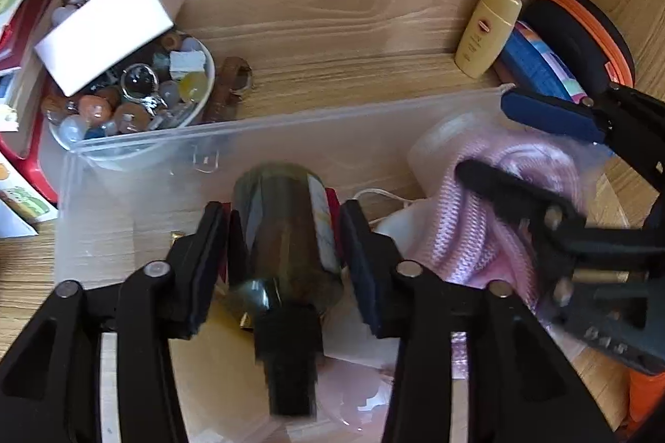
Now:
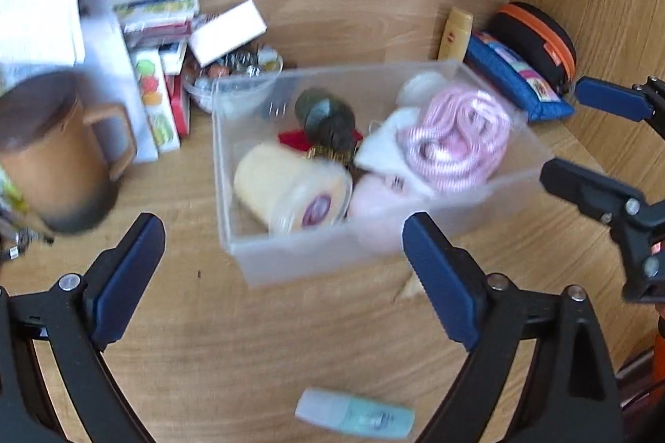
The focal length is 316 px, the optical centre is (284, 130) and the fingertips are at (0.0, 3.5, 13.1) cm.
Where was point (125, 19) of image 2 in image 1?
out of view
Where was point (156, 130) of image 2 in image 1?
[21, 204]
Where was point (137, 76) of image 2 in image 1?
out of view
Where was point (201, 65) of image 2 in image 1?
[67, 95]
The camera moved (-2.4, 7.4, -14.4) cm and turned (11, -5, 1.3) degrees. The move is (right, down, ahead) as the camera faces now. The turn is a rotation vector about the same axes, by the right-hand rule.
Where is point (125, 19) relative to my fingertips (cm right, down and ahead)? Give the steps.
Match in image 1: out of view, so can't triangulate
Depth by eye ≈ 21.8 cm
Right of the camera ≈ -12.6 cm
Down from the camera ≈ -8.8 cm
From the fingertips = (right, down, depth) - fingertips = (-12.6, -8.8, 21.8) - (0.0, 3.5, 13.1) = (-12.6, -12.3, 8.7) cm
Between the fingers? no
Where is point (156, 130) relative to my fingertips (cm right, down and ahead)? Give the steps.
Match in image 1: (21, 204)
Lens distortion: too large to triangulate
Depth by eye ≈ 28.3 cm
Right of the camera ≈ -12.1 cm
Down from the camera ≈ 0.0 cm
From the fingertips = (right, down, depth) - fingertips = (-12.1, 0.0, 28.3) - (0.0, 3.5, 13.1) = (-12.1, -3.5, 15.2) cm
Between the fingers? no
